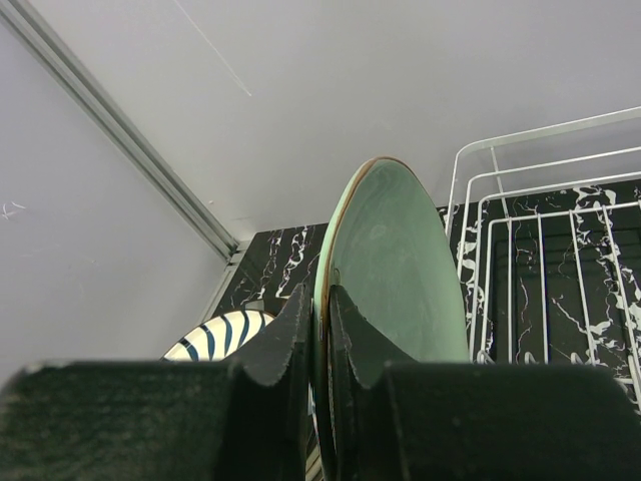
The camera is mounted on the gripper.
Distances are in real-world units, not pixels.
distance from the point at (546, 152) to the point at (392, 193)?
approx. 319 mm

Distance from camera to the point at (91, 127) minus distance to the point at (407, 329): what is it?
approx. 349 mm

Need to know if the point at (392, 193) is further from the camera than the point at (286, 351). Reply YES or NO.
YES

How far does the point at (405, 301) lie from the point of view of this shot?
approx. 207 mm

Let me know the depth of the point at (546, 152).
approx. 430 mm

camera to the point at (259, 70) distance pls
approx. 457 mm

Between the point at (405, 301) and the point at (407, 329), what's the distance?
approx. 15 mm

